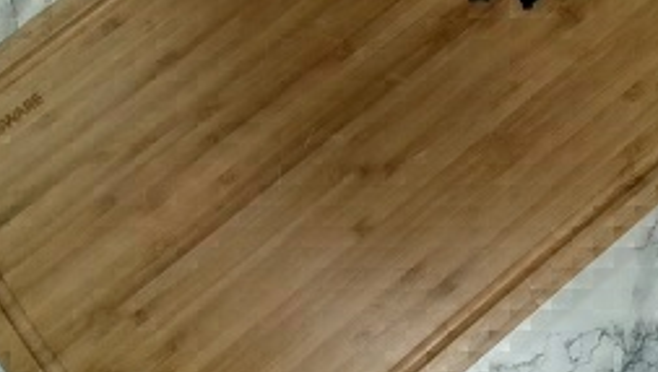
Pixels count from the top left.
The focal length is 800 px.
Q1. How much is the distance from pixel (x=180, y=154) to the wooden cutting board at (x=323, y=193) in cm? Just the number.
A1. 8.1

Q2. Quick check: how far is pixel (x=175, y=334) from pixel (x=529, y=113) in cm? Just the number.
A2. 21.8

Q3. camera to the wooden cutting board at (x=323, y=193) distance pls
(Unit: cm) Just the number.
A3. 42.6

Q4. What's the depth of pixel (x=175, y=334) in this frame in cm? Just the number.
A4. 42.4

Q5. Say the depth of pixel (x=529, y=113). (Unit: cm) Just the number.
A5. 42.3

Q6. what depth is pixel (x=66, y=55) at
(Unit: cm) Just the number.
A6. 45.2

